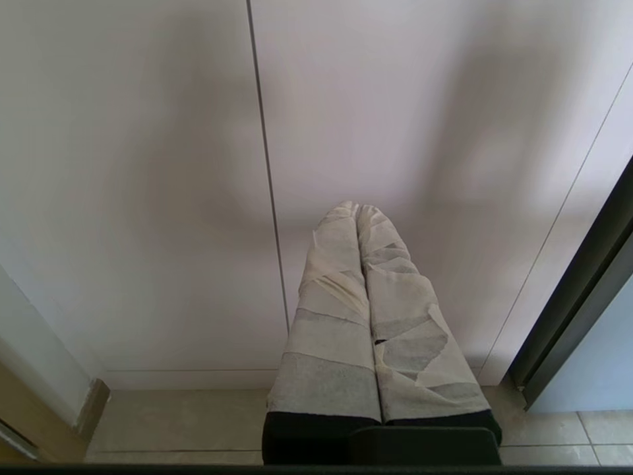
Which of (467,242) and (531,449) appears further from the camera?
(531,449)

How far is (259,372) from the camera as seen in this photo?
3.381 ft

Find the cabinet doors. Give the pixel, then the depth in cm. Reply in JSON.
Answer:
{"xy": [159, 165], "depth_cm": 59.6}

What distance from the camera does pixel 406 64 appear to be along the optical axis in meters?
0.507

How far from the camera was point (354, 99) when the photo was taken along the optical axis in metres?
0.537

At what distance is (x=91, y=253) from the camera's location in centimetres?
71.4

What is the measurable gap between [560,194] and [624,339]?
351 millimetres

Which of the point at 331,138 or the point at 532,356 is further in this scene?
the point at 532,356

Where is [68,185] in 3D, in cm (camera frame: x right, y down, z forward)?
(-35.4, -7.5, 61.3)

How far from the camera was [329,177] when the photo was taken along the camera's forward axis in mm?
620

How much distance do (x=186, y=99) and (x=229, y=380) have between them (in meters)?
0.740

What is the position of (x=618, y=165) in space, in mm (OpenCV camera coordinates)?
(437, -104, 619)

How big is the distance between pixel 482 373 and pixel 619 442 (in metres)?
0.334

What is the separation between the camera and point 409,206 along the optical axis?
66.4 centimetres

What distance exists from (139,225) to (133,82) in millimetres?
238

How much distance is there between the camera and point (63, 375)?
0.900m

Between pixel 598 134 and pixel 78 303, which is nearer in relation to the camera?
pixel 598 134

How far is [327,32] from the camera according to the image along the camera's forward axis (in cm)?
47.9
